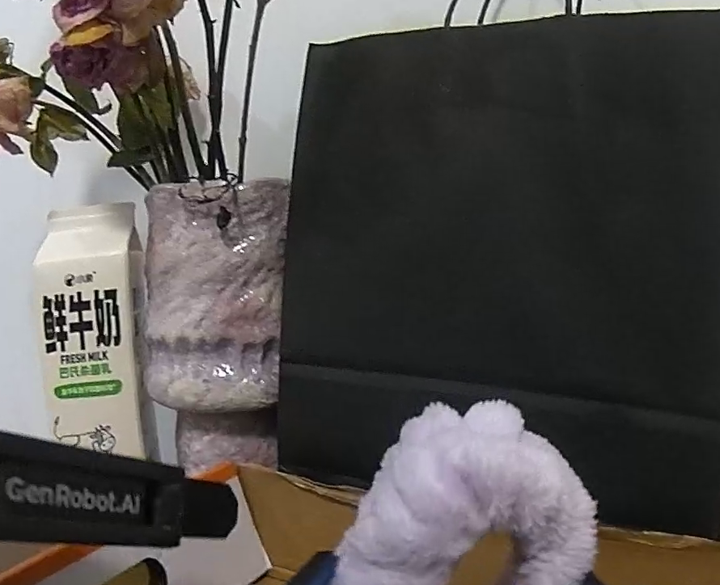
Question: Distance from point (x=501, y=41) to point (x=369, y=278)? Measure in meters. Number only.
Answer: 0.146

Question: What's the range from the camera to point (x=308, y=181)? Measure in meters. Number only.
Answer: 0.347

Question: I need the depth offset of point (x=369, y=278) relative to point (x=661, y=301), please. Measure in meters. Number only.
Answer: 0.081

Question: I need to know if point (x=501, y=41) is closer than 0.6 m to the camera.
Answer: yep

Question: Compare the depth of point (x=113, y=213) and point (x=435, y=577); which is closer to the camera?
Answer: point (x=435, y=577)

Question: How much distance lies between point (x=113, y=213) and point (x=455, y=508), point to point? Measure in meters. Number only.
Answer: 0.385

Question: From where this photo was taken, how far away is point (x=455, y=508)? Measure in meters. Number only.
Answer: 0.098

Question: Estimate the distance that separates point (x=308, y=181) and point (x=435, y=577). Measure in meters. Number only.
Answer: 0.278

